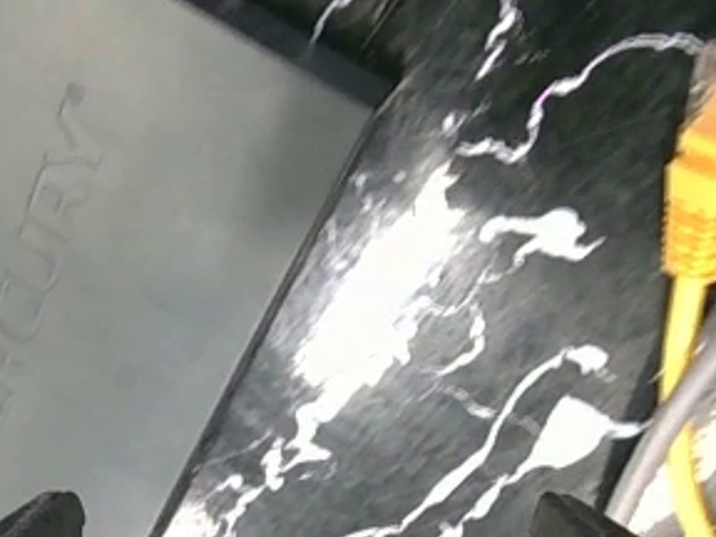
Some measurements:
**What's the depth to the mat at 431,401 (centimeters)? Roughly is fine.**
It's roughly 23 centimeters from the lens.

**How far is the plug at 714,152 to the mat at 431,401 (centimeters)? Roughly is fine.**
8 centimeters or so.

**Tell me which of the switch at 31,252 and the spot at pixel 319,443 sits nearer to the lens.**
Going with the switch at 31,252.

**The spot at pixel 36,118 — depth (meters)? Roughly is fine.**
About 0.20 meters from the camera.

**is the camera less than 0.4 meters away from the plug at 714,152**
Yes

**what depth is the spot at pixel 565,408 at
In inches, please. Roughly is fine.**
9 inches from the camera.

